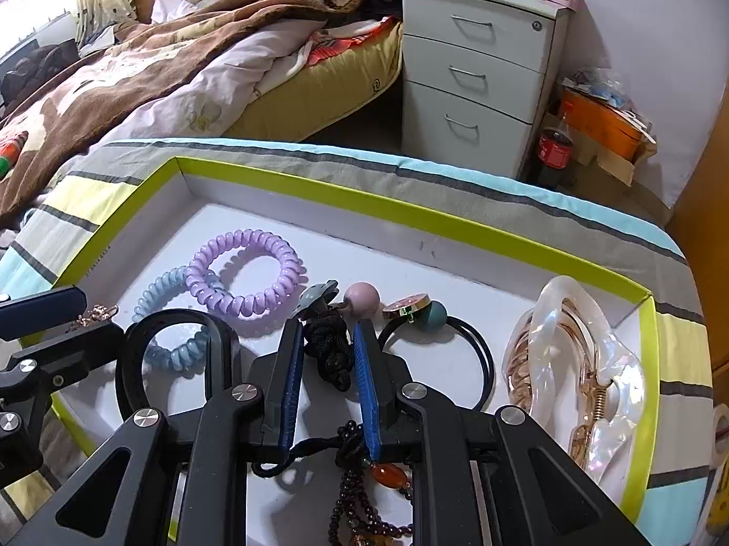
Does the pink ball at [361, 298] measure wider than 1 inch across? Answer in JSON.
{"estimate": false}
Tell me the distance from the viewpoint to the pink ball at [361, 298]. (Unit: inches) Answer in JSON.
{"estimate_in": 5.0}
